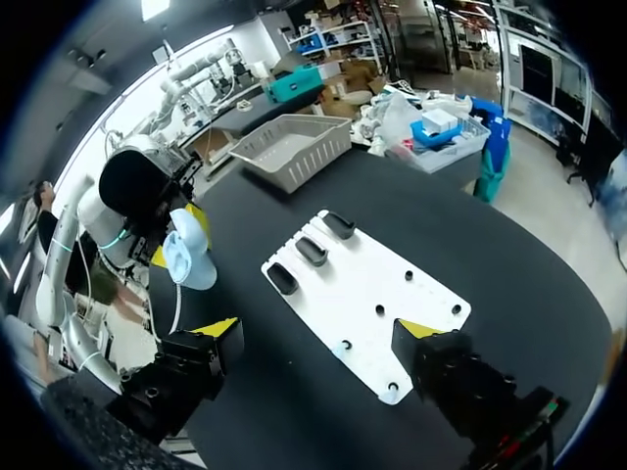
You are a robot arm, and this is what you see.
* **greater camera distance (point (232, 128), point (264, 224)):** point (232, 128)
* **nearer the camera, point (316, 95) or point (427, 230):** point (427, 230)
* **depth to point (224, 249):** 17 in
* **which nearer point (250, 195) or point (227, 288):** point (227, 288)
